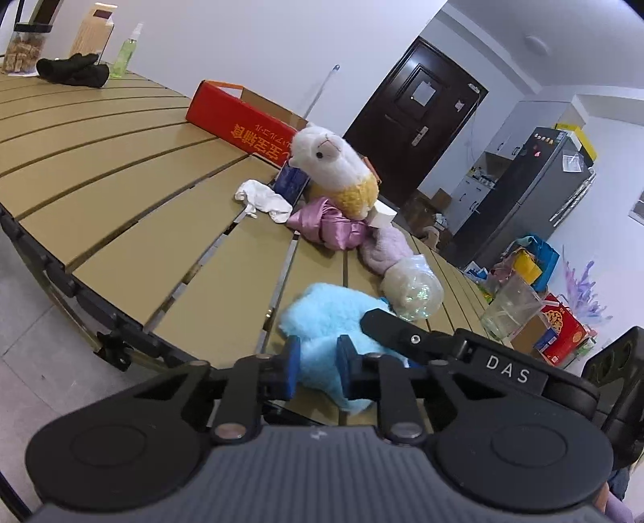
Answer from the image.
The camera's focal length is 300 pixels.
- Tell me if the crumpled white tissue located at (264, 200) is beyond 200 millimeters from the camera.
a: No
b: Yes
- b
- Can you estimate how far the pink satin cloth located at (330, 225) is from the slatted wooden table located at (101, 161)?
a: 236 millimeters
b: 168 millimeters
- a
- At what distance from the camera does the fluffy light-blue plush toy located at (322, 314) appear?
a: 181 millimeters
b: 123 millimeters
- a
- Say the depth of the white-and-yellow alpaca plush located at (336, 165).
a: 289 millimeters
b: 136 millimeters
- a
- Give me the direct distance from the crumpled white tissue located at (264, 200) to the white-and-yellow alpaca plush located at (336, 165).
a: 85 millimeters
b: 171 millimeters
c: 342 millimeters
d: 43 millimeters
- a
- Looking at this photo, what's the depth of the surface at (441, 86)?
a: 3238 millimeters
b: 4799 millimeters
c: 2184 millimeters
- a
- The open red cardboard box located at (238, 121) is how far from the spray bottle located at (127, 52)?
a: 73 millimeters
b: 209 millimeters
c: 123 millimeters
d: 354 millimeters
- d
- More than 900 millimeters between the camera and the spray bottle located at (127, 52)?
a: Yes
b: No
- b
